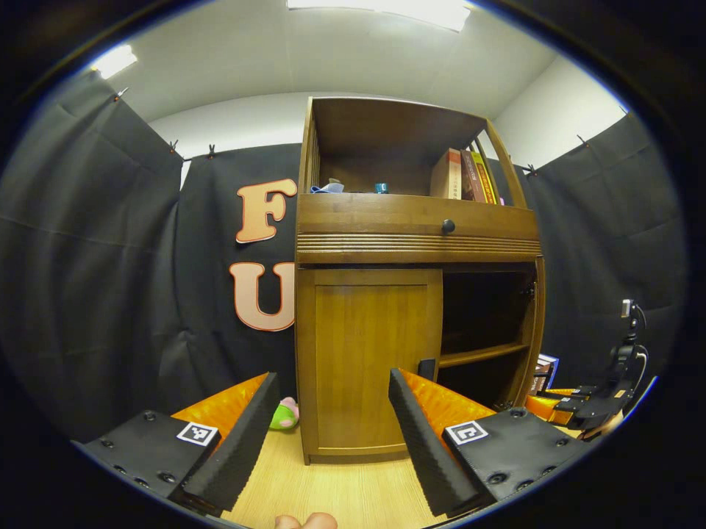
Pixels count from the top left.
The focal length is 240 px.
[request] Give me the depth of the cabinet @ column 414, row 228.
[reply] Looks like 17 inches.
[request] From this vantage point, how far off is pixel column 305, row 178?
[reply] Around 19 inches.
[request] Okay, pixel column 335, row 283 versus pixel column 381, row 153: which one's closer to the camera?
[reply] I'd say pixel column 335, row 283.
